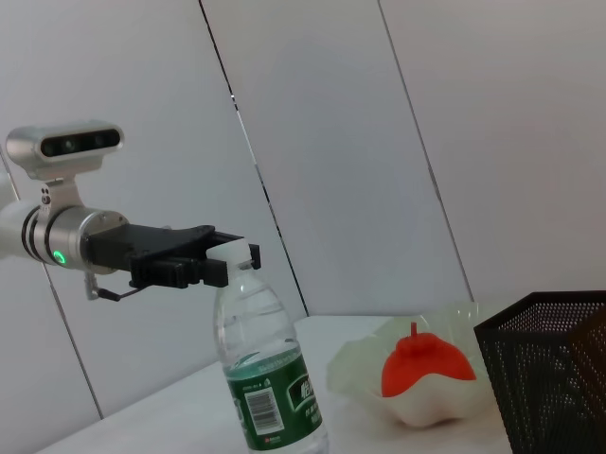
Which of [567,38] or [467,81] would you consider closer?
[567,38]

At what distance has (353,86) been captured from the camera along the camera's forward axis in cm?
83.5

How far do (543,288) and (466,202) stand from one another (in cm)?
14.0

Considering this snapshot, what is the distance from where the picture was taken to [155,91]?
0.99 metres

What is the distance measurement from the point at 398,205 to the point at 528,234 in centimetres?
20.4

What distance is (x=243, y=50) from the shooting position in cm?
100.9

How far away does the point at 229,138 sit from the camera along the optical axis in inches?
41.60

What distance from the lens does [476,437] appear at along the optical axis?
1.556ft

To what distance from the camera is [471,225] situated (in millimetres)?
750

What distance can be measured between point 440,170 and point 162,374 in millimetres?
560

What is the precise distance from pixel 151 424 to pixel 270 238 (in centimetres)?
41.4

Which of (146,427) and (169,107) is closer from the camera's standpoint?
(146,427)

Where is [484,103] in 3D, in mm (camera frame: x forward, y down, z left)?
(680, -148, -206)

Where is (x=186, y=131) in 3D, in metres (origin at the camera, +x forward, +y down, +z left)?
(1.012, -0.170, 0.217)

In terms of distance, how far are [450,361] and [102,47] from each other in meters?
0.76

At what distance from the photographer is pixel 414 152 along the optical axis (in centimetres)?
78.6

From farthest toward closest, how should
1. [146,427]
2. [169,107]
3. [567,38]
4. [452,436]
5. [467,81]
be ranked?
[169,107], [146,427], [467,81], [567,38], [452,436]

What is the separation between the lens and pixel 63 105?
2.975ft

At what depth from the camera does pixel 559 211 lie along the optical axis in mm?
649

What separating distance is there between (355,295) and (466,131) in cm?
37.5

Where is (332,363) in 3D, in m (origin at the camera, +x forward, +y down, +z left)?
(0.608, 0.144, -0.025)

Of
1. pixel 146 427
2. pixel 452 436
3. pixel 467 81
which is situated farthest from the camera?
pixel 146 427

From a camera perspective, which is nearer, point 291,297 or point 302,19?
point 302,19
